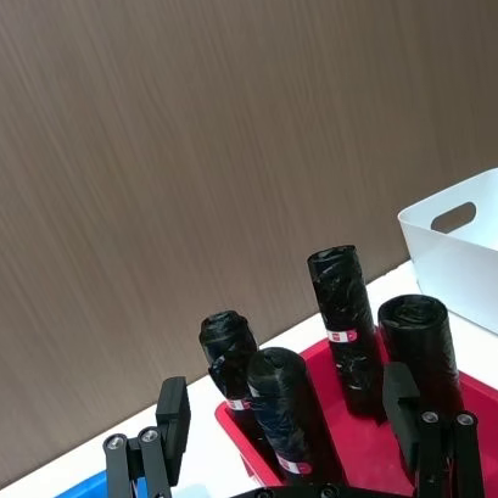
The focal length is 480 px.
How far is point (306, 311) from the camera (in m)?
0.669
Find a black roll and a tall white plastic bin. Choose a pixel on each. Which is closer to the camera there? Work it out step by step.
Black roll: pixel (286, 406), depth ≈ 29.9 cm
Tall white plastic bin: pixel (496, 272), depth ≈ 46.6 cm
Compare the depths: 29.9 < 46.6
Closer to the camera: black roll
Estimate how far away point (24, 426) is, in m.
0.525
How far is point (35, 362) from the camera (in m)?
0.518
